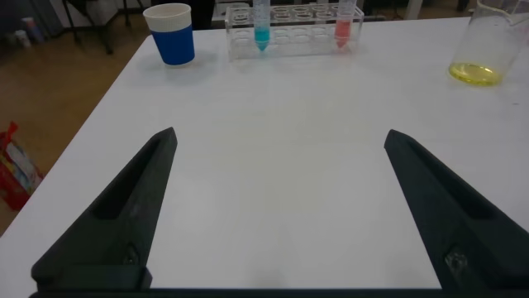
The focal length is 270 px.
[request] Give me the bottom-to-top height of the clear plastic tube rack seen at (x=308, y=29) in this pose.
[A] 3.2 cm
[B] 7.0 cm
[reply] B
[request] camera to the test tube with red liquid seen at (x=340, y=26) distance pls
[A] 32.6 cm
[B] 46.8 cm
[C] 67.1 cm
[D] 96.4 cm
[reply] B
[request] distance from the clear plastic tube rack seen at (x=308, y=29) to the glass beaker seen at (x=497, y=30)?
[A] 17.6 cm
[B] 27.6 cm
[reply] B
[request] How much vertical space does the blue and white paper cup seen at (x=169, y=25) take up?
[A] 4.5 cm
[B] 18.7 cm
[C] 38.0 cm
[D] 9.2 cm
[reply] D
